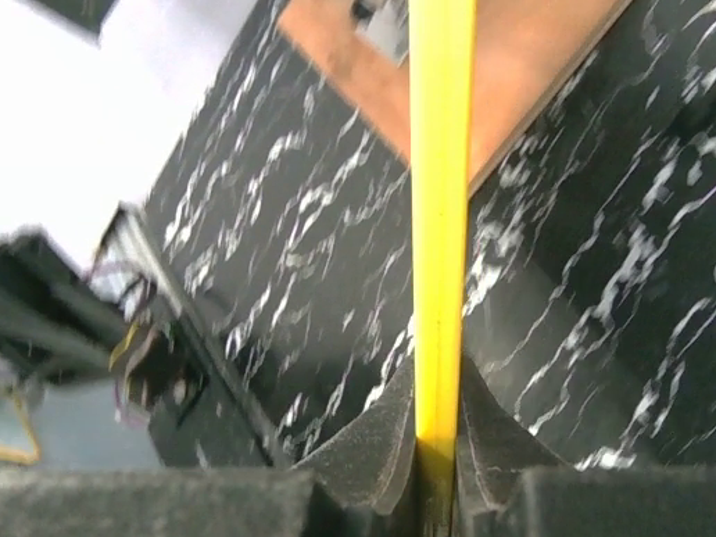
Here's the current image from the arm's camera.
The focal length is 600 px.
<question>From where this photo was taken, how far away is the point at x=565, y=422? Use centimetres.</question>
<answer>37.4</answer>
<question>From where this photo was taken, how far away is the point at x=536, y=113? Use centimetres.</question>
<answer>46.0</answer>
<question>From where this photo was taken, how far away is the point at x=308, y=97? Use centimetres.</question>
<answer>71.1</answer>
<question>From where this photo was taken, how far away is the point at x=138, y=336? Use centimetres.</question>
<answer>43.3</answer>
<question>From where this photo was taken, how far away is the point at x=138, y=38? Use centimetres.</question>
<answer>84.9</answer>
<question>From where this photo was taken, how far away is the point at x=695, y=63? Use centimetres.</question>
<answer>38.1</answer>
